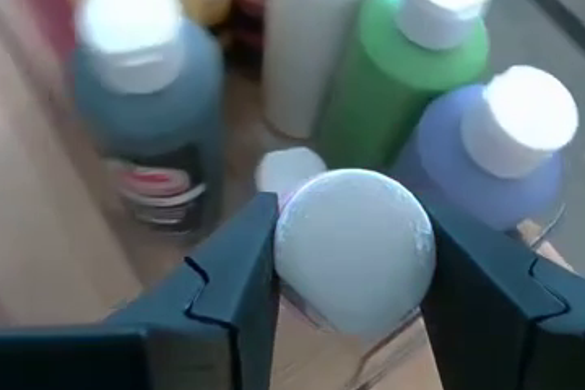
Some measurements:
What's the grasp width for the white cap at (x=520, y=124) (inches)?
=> 1.3 inches.
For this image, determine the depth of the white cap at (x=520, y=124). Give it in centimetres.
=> 14.9 centimetres.
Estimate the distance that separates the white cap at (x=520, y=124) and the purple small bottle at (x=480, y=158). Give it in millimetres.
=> 20 millimetres.
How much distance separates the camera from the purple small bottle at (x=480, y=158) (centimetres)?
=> 16.4 centimetres.
